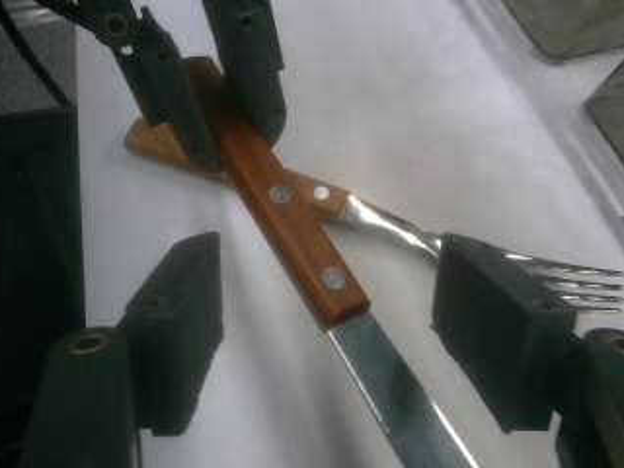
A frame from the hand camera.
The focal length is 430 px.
> Does the fork at (396, 229) or the knife at (307, 250) sit farther from the camera?
fork
> Does pixel (492, 260) or pixel (283, 180) sit farther from the camera?
pixel (283, 180)
> Does pixel (484, 156) or pixel (141, 381) sit farther from the camera?
pixel (484, 156)
> Does pixel (106, 65) or pixel (145, 238) sit farther from the camera?
pixel (106, 65)
